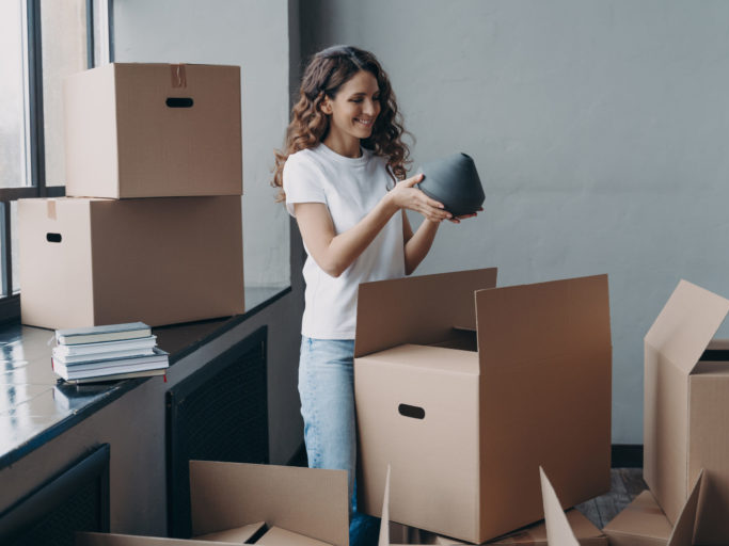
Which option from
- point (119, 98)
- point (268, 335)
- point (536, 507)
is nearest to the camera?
point (536, 507)

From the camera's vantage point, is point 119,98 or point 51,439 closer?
point 51,439

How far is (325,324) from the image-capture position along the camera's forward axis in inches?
67.4

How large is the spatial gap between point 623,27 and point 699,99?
1.23ft

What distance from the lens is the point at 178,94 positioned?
1.82 m

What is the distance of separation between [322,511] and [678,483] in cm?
64

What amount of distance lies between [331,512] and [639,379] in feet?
6.26

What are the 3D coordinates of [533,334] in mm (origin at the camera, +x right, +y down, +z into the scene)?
(297, 108, 1393)

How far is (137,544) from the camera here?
3.72 feet

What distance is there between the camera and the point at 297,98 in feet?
8.81

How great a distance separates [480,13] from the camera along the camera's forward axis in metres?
2.87

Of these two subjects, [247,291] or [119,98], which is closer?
[119,98]

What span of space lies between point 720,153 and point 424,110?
1078mm

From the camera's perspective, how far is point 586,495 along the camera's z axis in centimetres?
152

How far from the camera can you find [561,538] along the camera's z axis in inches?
45.2

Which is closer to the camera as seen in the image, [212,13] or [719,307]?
[719,307]

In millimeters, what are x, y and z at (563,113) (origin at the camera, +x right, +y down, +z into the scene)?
(723, -581, 2880)

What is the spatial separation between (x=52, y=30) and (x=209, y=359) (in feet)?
3.56

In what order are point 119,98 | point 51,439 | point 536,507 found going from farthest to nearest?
point 119,98 > point 536,507 > point 51,439

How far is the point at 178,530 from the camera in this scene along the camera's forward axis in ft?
5.89

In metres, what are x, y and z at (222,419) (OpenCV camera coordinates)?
(-0.38, 0.39, 2.11)

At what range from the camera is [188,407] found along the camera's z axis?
1.86 metres

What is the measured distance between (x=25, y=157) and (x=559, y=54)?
1846 mm
